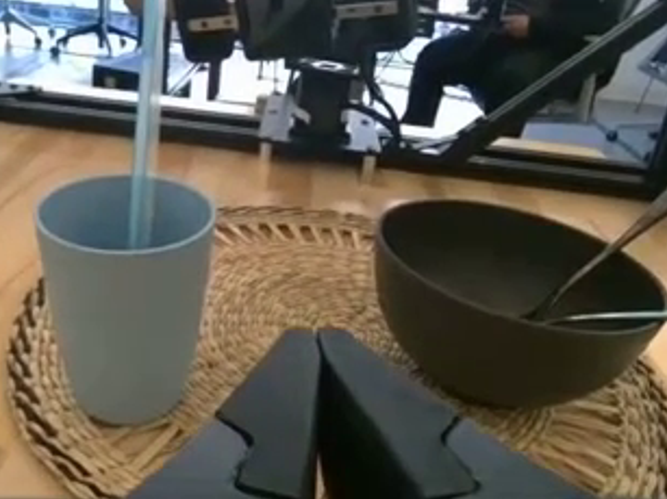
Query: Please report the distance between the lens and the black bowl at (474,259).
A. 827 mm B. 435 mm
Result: B. 435 mm
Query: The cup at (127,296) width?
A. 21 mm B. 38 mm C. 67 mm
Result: C. 67 mm
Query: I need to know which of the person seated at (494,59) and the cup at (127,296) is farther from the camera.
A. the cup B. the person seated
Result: B. the person seated
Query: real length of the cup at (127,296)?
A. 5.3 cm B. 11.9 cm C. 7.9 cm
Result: B. 11.9 cm
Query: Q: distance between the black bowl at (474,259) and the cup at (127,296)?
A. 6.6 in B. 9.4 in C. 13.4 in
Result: B. 9.4 in
